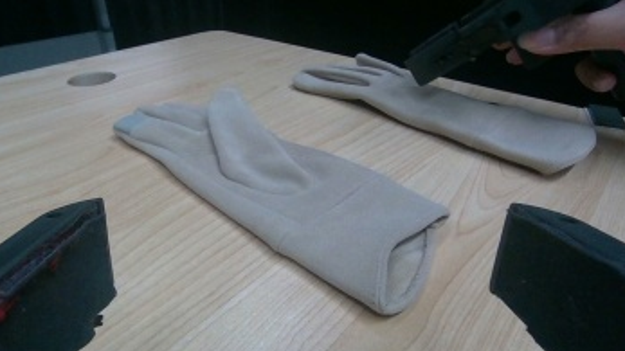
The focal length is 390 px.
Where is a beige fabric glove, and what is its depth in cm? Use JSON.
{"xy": [541, 143], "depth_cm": 27.0}
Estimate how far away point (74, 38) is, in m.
1.557
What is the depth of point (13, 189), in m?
0.241
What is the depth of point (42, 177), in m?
0.254
